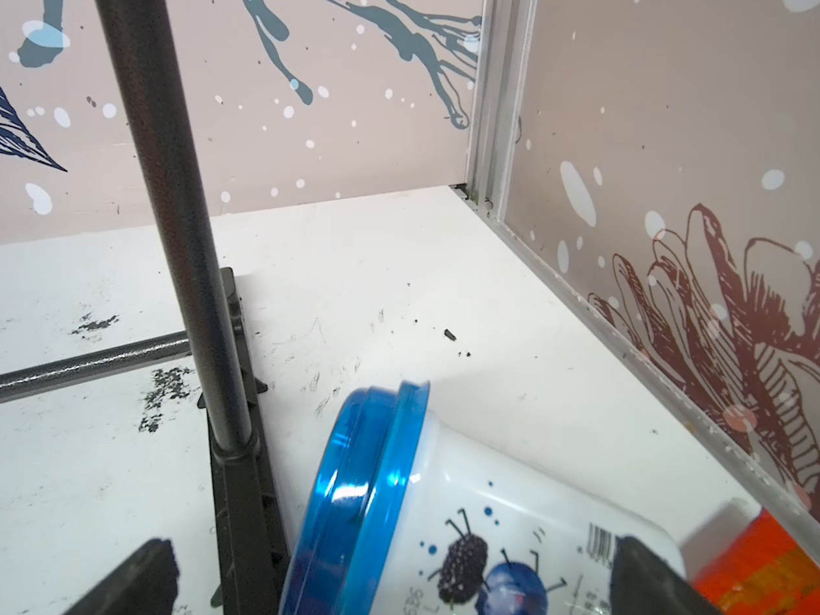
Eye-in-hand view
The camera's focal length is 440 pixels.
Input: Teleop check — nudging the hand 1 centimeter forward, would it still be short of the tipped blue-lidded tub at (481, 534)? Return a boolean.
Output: True
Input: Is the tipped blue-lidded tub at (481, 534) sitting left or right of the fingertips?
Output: Right
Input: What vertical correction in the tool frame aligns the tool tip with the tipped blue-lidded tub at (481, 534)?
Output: 2.3 cm down
